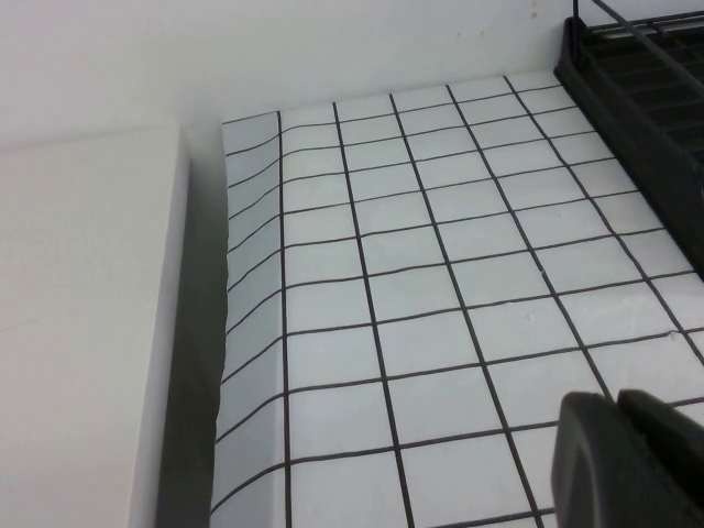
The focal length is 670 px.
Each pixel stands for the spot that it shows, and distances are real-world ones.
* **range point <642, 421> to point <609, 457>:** 1.4 centimeters
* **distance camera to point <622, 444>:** 9.3 centimeters
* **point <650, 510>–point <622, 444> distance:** 1.5 centimeters
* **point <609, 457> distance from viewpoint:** 9.0 centimeters
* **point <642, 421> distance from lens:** 10.1 centimeters
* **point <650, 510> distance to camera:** 7.8 centimeters
